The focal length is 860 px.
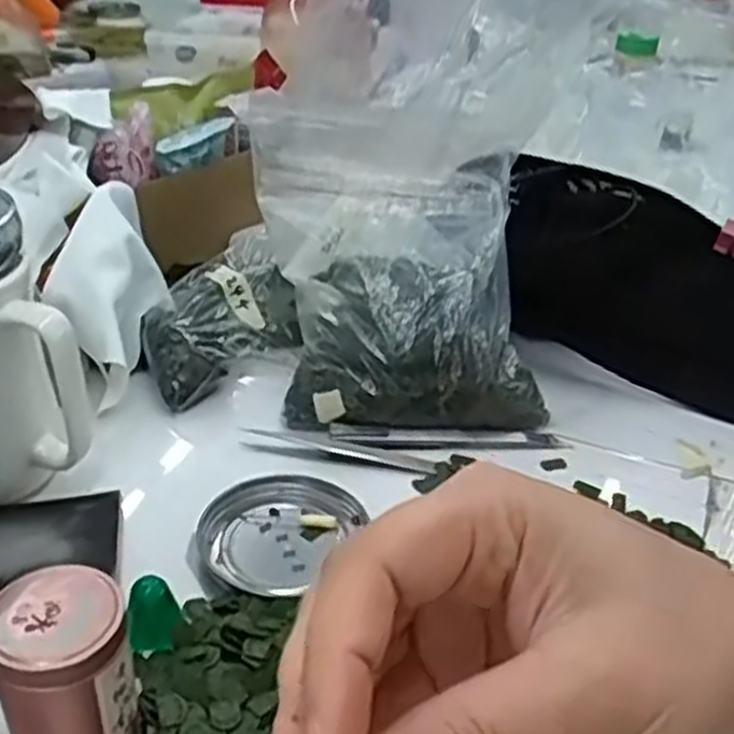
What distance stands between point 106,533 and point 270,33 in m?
0.583

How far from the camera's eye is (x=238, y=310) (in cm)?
51.3

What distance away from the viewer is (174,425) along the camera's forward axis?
504 millimetres

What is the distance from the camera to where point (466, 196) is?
20.07 inches

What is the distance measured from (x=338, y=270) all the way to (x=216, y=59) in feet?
1.724

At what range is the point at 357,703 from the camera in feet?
0.521

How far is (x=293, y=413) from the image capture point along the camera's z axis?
0.477 meters

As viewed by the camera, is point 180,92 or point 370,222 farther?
point 180,92

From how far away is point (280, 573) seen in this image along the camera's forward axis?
0.391 meters

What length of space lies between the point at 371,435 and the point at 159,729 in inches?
7.88

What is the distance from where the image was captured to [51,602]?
287 mm

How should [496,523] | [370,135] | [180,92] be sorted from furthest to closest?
[180,92] > [370,135] > [496,523]

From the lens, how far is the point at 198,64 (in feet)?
3.058

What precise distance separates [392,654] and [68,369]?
0.231 meters

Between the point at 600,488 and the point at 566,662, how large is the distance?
0.292m

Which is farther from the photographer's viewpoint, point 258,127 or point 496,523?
point 258,127

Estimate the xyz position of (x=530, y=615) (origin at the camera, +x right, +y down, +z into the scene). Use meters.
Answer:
(0.036, 0.055, 0.188)

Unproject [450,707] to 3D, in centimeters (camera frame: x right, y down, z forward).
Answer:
(1.7, 6.8, 16.8)

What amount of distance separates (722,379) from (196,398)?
316mm

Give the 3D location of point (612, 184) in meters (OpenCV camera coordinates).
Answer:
(0.149, -0.110, 0.523)

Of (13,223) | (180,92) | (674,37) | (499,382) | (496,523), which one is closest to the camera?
(496,523)

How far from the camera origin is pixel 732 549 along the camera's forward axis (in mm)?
419

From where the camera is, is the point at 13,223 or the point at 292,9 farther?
the point at 292,9
